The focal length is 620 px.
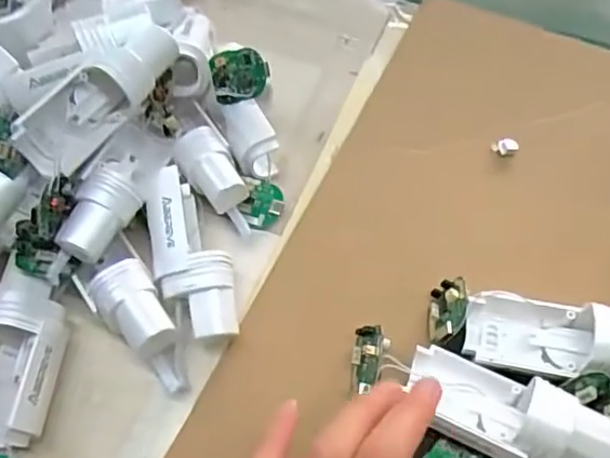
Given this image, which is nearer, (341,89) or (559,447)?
(559,447)

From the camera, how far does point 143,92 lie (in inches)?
12.47

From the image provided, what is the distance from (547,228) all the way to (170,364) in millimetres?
221

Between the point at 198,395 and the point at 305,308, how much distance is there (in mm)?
69

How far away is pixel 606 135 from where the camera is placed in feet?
1.254

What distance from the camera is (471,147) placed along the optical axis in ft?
1.236

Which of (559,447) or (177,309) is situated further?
(177,309)

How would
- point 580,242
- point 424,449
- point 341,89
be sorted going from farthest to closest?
point 341,89
point 580,242
point 424,449

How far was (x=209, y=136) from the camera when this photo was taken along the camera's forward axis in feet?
1.142

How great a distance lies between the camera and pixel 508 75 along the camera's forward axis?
40.4cm

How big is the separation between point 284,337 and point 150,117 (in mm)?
144

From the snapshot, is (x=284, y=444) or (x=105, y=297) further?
(x=105, y=297)

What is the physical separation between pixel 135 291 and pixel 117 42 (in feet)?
0.443

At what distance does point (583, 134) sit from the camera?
0.381 m

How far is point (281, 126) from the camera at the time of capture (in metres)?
0.388

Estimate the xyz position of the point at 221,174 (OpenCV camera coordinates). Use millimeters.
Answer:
(-45, -29, 335)

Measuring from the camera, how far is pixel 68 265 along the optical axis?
0.316 metres

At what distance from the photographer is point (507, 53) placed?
41.0 centimetres

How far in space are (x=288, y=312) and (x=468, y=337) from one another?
0.091 meters

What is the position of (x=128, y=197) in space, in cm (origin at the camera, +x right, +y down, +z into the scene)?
(-9.0, -1.6, 31.7)

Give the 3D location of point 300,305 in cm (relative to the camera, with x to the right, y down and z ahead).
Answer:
(-0.3, 4.0, 32.7)

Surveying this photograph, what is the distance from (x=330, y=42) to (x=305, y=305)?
195mm

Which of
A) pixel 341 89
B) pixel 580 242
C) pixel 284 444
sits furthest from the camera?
pixel 341 89
